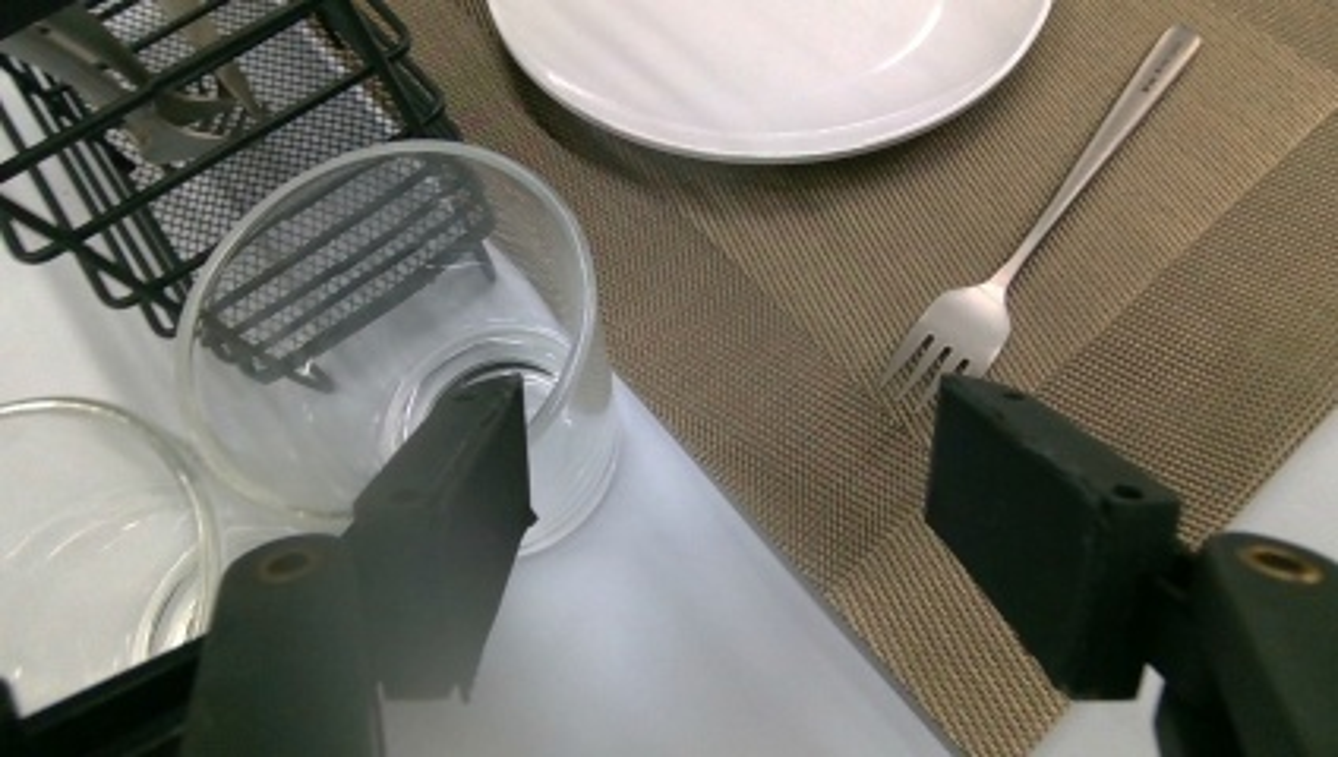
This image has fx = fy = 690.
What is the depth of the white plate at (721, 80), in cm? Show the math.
Real size: about 14.7 cm
Edge pixels: (534, 80), (998, 80)
Size in the image = 998 - 534 = 464 px
Distance = focal length * real size / size in the image = 690 * 14.7 / 464 = 21.9 cm
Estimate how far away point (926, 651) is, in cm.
16.8
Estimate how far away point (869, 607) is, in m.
0.172
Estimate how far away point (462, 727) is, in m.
0.168
